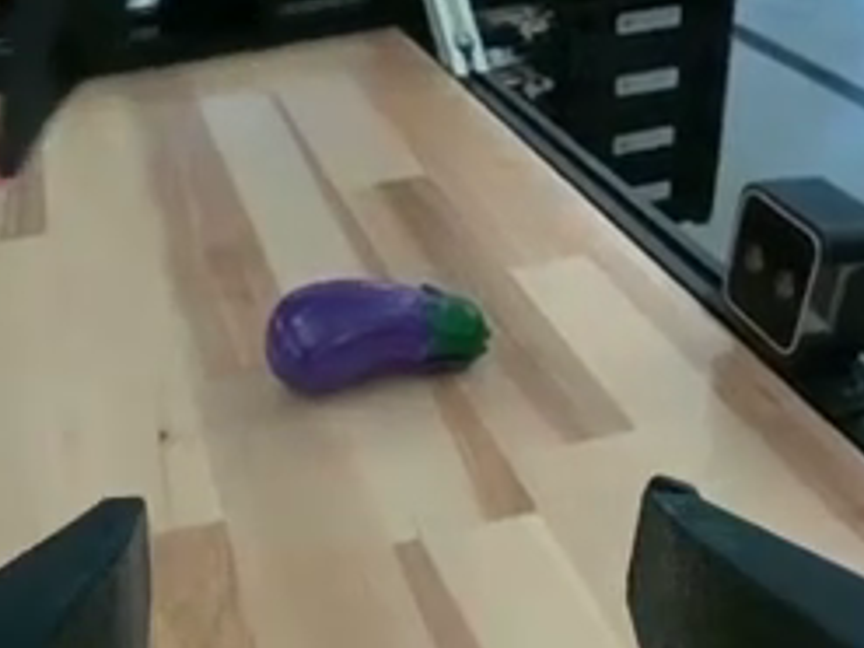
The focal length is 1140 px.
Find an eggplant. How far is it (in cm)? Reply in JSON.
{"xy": [355, 331], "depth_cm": 38.4}
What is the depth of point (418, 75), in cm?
66.4
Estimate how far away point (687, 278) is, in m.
0.43
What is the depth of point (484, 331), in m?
0.39
